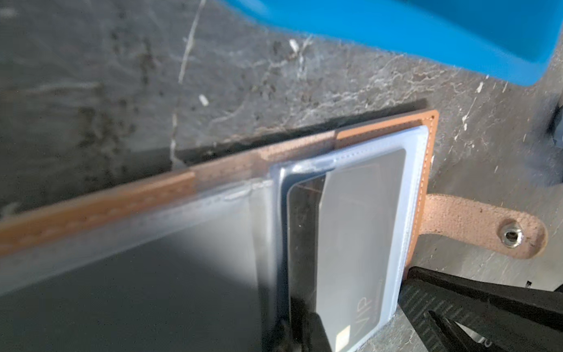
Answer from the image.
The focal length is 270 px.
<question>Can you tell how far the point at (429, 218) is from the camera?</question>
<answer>5.2 in.</answer>
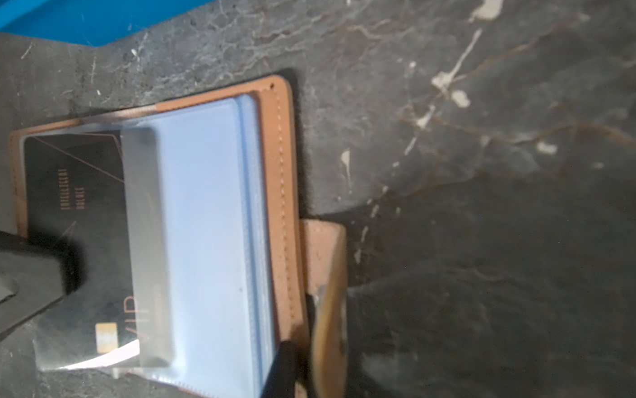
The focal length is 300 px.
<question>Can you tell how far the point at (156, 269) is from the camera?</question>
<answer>4.4 in.</answer>
